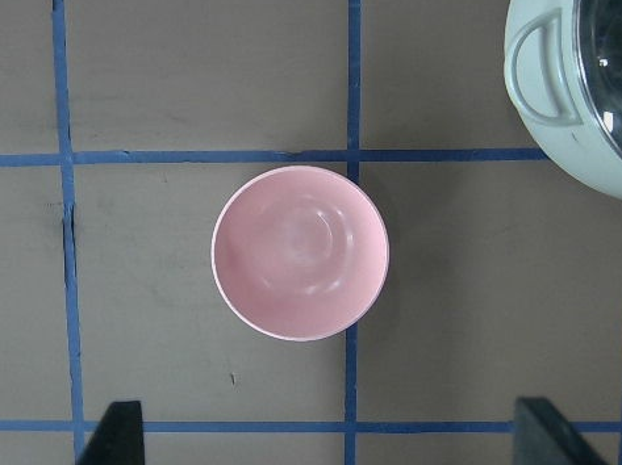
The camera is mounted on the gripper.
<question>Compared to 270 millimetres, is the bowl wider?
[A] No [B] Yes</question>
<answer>A</answer>
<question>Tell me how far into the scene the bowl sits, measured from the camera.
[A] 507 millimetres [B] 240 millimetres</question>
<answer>A</answer>
